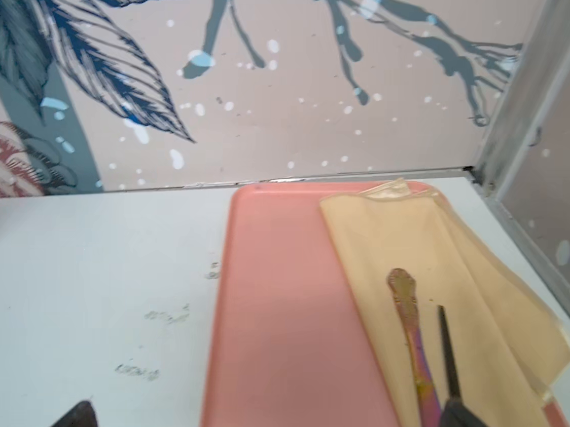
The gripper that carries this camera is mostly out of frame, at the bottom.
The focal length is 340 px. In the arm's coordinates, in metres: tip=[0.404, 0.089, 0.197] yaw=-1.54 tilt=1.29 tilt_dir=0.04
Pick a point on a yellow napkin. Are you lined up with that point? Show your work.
Yellow napkin: at (416, 249)
Spot straight below the gripper: below the picture
Offset right in the picture ≈ 0.156 m
Offset up in the picture ≈ 0.222 m
Picture right, in the arm's axes = (cos(yaw), sin(yaw)) = (cos(-1.54), sin(-1.54)) = (0.031, -1.000)
Picture up, in the arm's axes = (-sin(yaw), cos(yaw)) = (1.000, 0.031)
Move = offset right * picture right + offset up * picture up = 0.156 * (0.031, -1.000) + 0.222 * (1.000, 0.031) = (0.227, -0.149) m
Goal = tip + move = (0.404, 0.089) + (0.227, -0.149) = (0.631, -0.060) m
Length of the move = sqrt(0.227^2 + (-0.149)^2) = 0.272 m
Lined up (within 0.02 m)? 0.272 >= 0.02, so no
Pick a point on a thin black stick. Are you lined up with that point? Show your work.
Thin black stick: at (447, 349)
Spot straight below the gripper: below the picture
Offset right in the picture ≈ 0.151 m
Offset up in the picture ≈ 0.113 m
Picture right, in the arm's axes = (cos(yaw), sin(yaw)) = (cos(-1.54), sin(-1.54)) = (0.031, -1.000)
Picture up, in the arm's axes = (-sin(yaw), cos(yaw)) = (1.000, 0.031)
Move = offset right * picture right + offset up * picture up = 0.151 * (0.031, -1.000) + 0.113 * (1.000, 0.031) = (0.118, -0.147) m
Goal = tip + move = (0.404, 0.089) + (0.118, -0.147) = (0.522, -0.058) m
Length of the move = sqrt(0.118^2 + (-0.147)^2) = 0.189 m
Lined up (within 0.02 m)? 0.189 >= 0.02, so no
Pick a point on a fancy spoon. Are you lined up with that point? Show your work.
Fancy spoon: at (402, 297)
Spot straight below the gripper: below the picture
Offset right in the picture ≈ 0.127 m
Offset up in the picture ≈ 0.165 m
Picture right, in the arm's axes = (cos(yaw), sin(yaw)) = (cos(-1.54), sin(-1.54)) = (0.031, -1.000)
Picture up, in the arm's axes = (-sin(yaw), cos(yaw)) = (1.000, 0.031)
Move = offset right * picture right + offset up * picture up = 0.127 * (0.031, -1.000) + 0.165 * (1.000, 0.031) = (0.169, -0.122) m
Goal = tip + move = (0.404, 0.089) + (0.169, -0.122) = (0.573, -0.033) m
Length of the move = sqrt(0.169^2 + (-0.122)^2) = 0.208 m
Lined up (within 0.02 m)? 0.208 >= 0.02, so no
